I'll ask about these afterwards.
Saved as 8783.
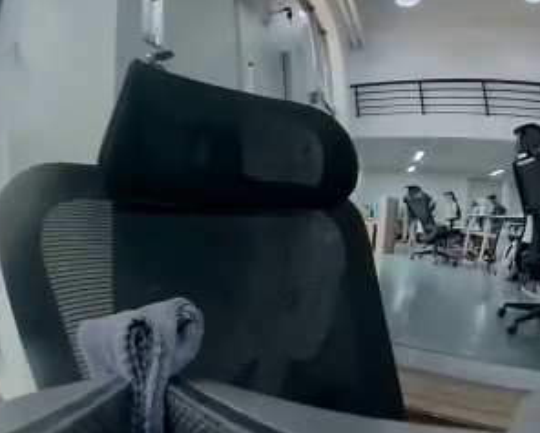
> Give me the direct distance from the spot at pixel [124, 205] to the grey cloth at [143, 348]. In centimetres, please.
~19.0 cm
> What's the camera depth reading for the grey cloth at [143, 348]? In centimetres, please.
~8.6 cm
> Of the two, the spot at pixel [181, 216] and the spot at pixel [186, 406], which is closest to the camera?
the spot at pixel [186, 406]
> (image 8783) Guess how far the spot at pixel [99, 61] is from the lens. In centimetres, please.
~28.9 cm
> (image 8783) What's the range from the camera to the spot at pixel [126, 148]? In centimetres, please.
~21.7 cm
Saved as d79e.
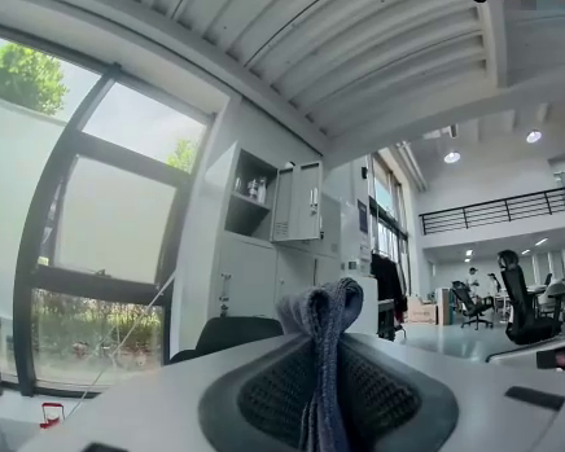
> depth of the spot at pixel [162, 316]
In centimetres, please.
~121.3 cm
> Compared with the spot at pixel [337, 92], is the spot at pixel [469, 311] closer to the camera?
no
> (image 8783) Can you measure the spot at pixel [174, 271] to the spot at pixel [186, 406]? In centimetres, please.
~21.7 cm
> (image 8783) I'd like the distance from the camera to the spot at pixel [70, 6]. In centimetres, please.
~32.1 cm
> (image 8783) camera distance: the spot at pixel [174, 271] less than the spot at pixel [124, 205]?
no
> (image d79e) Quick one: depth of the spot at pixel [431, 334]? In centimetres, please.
~280.3 cm
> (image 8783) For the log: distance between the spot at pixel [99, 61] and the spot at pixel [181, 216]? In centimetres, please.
~23.3 cm
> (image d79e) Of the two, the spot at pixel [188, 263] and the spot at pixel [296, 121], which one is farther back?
the spot at pixel [296, 121]
